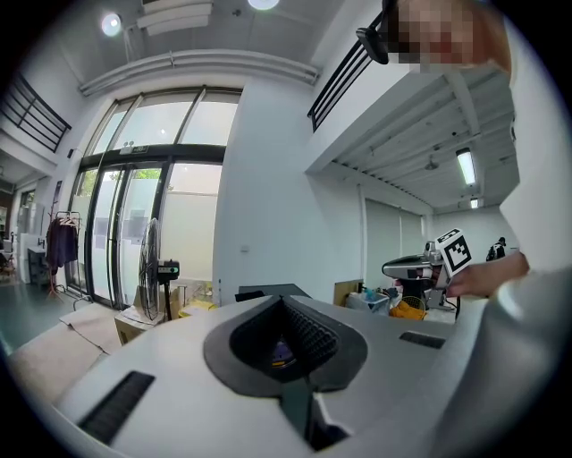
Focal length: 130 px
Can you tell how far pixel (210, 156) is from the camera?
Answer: Looks like 63.4 in.
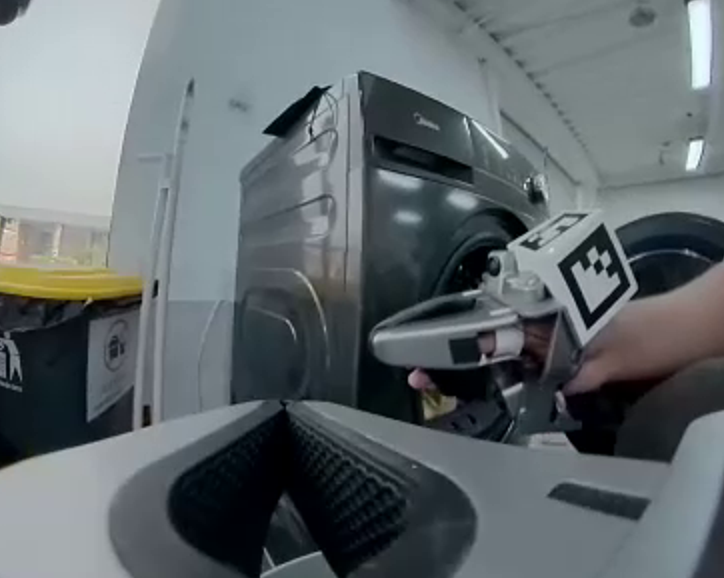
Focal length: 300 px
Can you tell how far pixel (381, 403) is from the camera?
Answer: Looks like 13.5 in.
